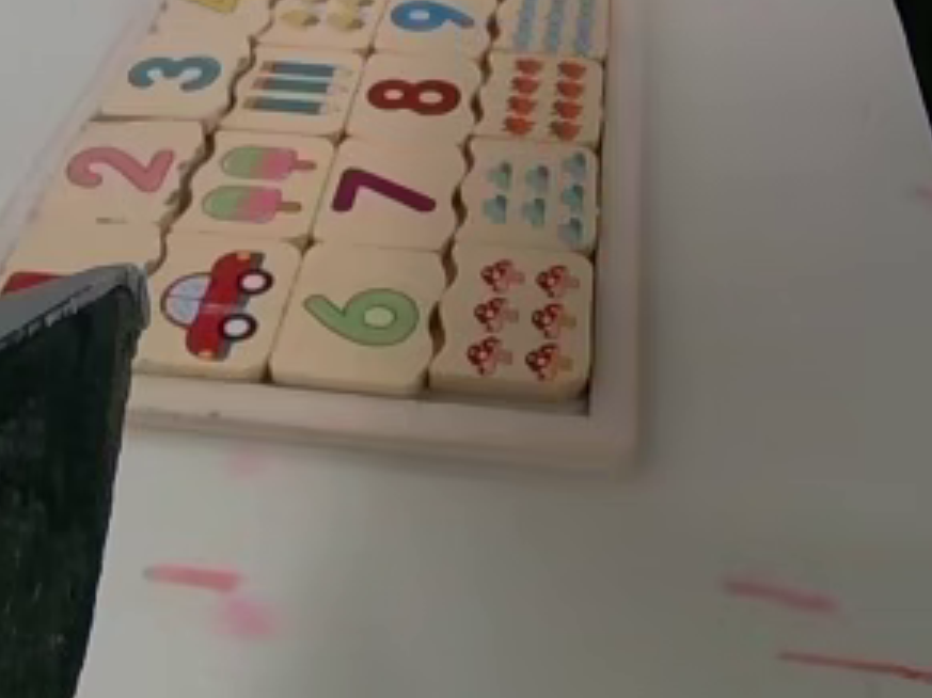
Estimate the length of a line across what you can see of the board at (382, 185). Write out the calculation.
True span ~ 12.9 cm
Edge pixels: (32, 164), (639, 202)
Apparent span = sqrt((639 - 32)**2 + (202 - 164)**2) = 608 px
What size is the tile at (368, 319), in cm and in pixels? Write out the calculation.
True span ~ 2.6 cm
Edge pixels: (289, 311), (429, 326)
Apparent span = sqrt((429 - 289)**2 + (326 - 311)**2) = 141 px
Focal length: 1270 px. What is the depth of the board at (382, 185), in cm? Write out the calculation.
Distance = focal length * true span / apparent span = 1270 * 12.9 / 608 = 26.9 cm
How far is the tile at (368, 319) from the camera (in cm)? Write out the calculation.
Distance = focal length * true span / apparent span = 1270 * 2.6 / 141 = 23.4 cm
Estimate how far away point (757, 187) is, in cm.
27.6
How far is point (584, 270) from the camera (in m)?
0.246
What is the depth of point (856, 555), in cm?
20.0
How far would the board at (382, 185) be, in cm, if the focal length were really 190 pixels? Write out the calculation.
Distance = focal length * true span / apparent span = 190 * 12.9 / 608 = 4.0 cm
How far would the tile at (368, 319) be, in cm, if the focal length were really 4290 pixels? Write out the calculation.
Distance = focal length * true span / apparent span = 4290 * 2.6 / 141 = 79.1 cm
